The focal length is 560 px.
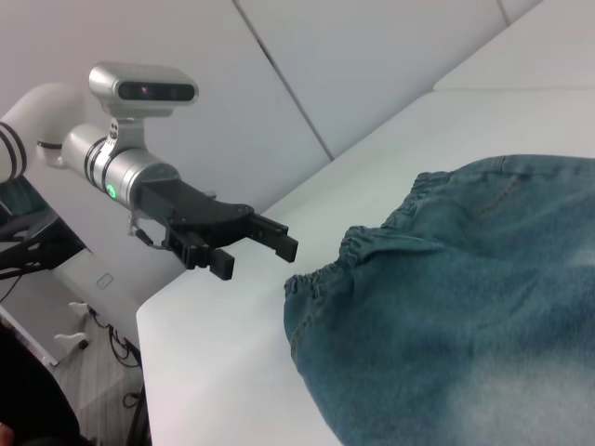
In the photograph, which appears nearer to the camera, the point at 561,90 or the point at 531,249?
the point at 531,249

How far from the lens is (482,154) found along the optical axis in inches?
27.41

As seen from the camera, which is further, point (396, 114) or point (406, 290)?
point (396, 114)

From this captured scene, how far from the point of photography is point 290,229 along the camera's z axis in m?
0.86

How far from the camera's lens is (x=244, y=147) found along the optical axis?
0.93 meters

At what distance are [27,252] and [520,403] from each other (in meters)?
1.48

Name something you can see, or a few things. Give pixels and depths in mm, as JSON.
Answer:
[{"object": "waist", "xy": [372, 246], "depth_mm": 604}]

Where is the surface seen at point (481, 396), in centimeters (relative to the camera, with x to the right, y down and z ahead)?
(12.4, 12.0, 39.6)

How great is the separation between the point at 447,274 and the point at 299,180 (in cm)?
49.9

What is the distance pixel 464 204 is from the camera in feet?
1.96

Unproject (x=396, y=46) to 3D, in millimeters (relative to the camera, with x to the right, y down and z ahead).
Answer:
(159, -305, 970)

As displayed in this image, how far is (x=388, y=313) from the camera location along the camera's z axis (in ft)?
1.73

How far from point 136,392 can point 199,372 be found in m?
1.63

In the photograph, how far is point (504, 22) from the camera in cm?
102.3

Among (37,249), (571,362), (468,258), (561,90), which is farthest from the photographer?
(37,249)

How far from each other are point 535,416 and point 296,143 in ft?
2.21

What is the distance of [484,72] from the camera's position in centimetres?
94.1

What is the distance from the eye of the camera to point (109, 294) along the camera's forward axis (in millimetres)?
1644
